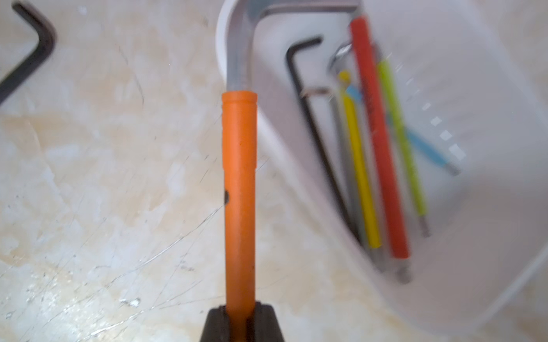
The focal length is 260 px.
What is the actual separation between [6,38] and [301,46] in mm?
232

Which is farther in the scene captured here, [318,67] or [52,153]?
[318,67]

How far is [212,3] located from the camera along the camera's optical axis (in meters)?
0.220

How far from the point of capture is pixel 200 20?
0.707ft

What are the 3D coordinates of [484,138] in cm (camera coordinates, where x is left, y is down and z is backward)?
(-17.3, -2.4, -24.9)

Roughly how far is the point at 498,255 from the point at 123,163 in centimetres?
27.3

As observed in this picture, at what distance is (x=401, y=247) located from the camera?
0.223m

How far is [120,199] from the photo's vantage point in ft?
0.599

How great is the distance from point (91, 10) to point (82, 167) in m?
0.118

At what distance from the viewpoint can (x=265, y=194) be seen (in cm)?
21.1

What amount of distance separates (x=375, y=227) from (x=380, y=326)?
0.245 ft

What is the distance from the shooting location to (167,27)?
20.8 cm

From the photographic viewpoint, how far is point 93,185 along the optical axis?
179mm

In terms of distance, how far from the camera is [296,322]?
0.206m

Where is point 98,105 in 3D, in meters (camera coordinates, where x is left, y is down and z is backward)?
(0.136, -0.047, -0.187)

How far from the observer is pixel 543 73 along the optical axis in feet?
0.976

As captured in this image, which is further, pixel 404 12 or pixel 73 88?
pixel 404 12

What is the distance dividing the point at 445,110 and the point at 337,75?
0.330 feet

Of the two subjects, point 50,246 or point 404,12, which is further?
point 404,12

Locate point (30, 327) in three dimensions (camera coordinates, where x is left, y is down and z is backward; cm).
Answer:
(17.1, 10.3, -15.8)

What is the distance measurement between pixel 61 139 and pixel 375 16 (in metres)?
0.275
